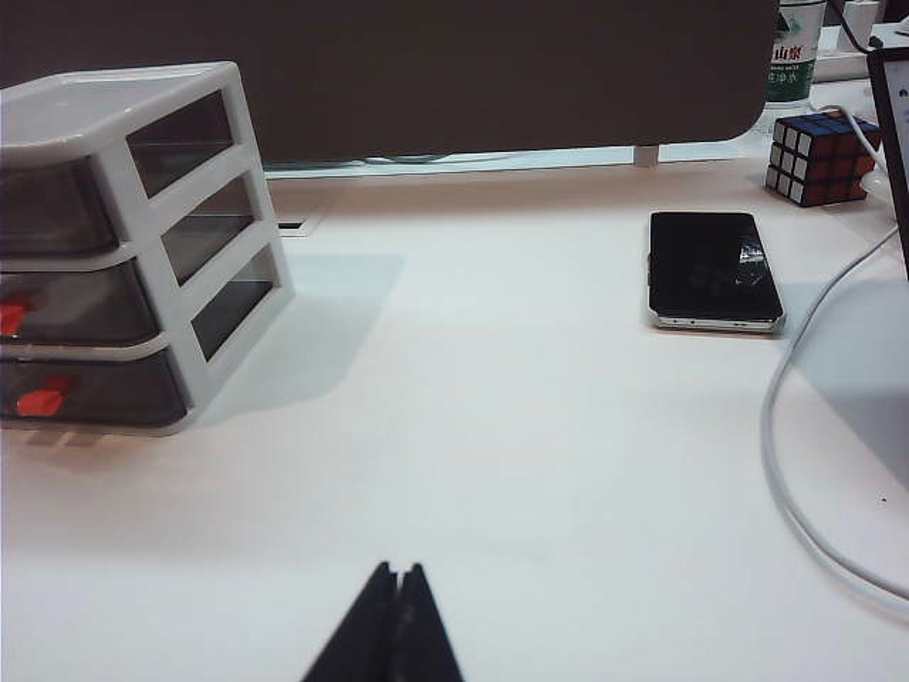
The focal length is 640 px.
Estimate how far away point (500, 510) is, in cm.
28.7
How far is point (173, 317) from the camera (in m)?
0.34
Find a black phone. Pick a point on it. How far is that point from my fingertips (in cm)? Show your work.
Where the fingertips would meet: pixel (402, 590), depth ≈ 9.6 cm
Black phone: pixel (715, 266), depth ≈ 43.5 cm
Ahead = object depth − fingertip depth = 43.5 − 9.6 = 33.9 cm
Right of the fingertips ≈ 17.8 cm
Down from the fingertips ≈ -8.6 cm
Total distance = √(ahead² + right² + down²) = √(33.9² + 17.8² + (-8.6)²) = 39.2 cm
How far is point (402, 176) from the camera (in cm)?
68.4
